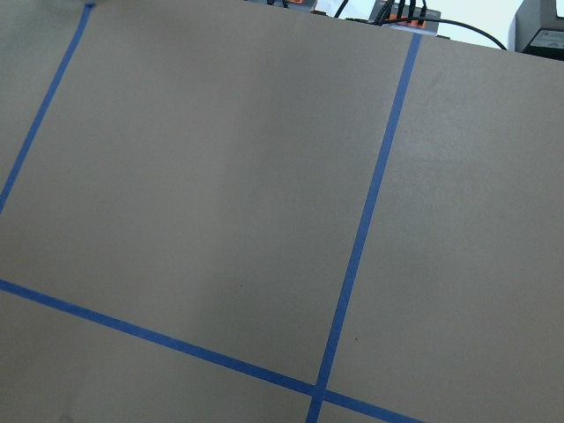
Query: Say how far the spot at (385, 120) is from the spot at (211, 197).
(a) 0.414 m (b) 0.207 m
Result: (b)
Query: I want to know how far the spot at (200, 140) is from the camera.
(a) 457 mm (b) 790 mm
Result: (a)
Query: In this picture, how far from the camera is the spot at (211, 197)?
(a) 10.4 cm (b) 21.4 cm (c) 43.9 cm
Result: (c)
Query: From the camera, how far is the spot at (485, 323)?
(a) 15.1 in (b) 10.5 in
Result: (a)
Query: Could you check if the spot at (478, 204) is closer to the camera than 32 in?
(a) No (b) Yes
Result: (b)
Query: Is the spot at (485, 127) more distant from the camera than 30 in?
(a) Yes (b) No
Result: (b)
